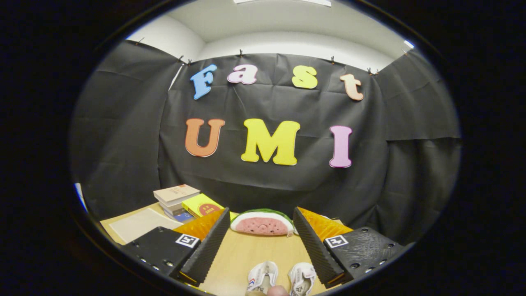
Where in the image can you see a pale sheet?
(139,224)

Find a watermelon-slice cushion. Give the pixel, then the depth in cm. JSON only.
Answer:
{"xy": [263, 223], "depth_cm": 49.8}

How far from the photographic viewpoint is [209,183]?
2.757 feet

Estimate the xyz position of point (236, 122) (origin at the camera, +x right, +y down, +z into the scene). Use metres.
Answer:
(-0.205, -0.212, 0.850)

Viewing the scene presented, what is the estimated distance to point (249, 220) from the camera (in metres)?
0.502

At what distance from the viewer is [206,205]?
0.588m

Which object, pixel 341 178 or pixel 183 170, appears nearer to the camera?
pixel 341 178

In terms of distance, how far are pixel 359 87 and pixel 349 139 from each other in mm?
541

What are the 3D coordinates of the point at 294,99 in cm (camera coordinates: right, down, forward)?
(18.2, -38.8, 80.5)

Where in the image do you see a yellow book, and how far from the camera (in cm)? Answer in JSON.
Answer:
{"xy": [201, 205], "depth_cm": 57.8}

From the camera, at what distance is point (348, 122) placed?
76.4 centimetres

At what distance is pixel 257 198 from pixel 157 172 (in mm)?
866

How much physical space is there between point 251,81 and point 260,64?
0.676 ft

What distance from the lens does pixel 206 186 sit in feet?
2.754

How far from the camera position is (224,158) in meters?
0.846

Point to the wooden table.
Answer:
(250, 251)

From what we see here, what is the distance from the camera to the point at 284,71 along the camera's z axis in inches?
31.97

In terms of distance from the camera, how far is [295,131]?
0.807 meters

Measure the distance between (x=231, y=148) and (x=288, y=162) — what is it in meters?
0.382

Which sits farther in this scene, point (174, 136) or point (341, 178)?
point (174, 136)
